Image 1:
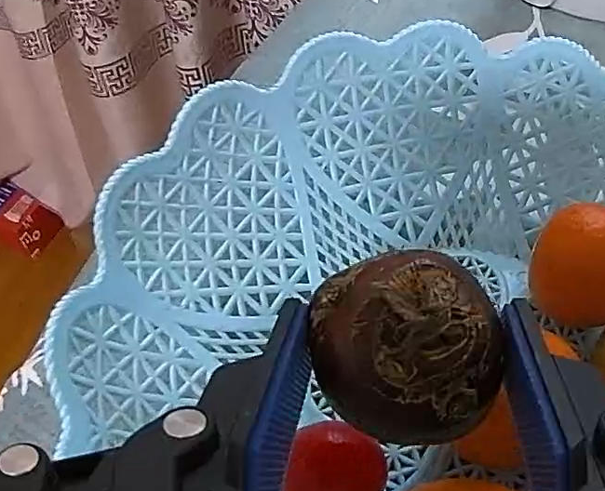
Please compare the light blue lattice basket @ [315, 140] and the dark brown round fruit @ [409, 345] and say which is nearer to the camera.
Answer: The dark brown round fruit
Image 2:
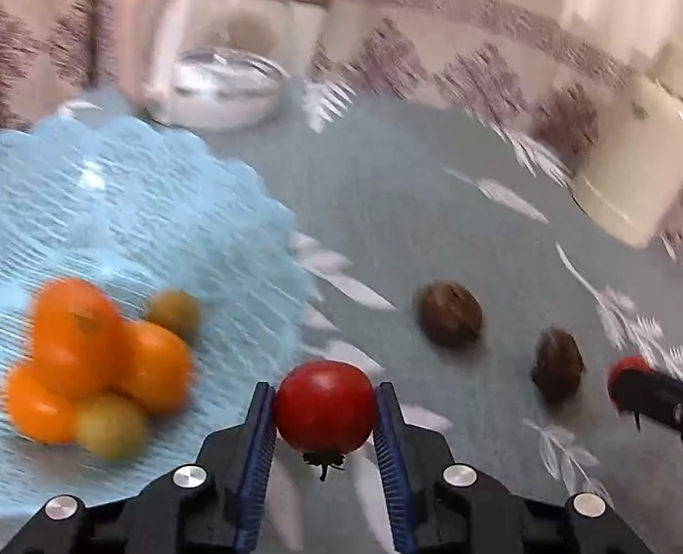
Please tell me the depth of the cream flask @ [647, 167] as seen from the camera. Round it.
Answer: 38 centimeters
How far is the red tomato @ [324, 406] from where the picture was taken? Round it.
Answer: 11 centimeters
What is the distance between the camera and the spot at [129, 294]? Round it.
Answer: 21 centimeters
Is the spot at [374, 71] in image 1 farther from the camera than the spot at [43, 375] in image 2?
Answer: Yes
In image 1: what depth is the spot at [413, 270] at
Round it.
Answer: 11 centimeters
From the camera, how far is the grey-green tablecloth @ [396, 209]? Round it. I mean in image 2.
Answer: 33 centimeters
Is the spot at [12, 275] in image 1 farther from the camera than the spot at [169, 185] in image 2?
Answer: Yes
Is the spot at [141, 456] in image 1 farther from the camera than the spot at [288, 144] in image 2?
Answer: No
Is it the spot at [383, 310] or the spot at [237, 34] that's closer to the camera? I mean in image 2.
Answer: The spot at [383, 310]
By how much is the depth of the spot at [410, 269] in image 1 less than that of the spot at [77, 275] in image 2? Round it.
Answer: 9 centimeters
